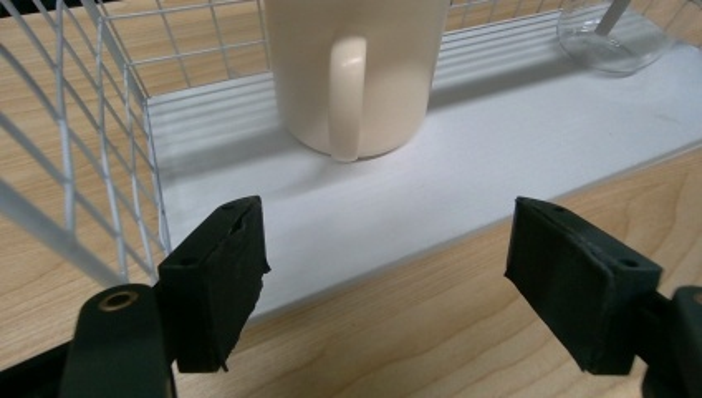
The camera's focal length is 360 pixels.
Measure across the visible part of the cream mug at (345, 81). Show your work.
Real size ≈ 7.4 cm
Endpoints: (275, 81), (431, 81)
Size in pixels = 431 − 275 = 156 px
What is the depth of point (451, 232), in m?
0.172
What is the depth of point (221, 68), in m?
0.255
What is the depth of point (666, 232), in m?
0.195
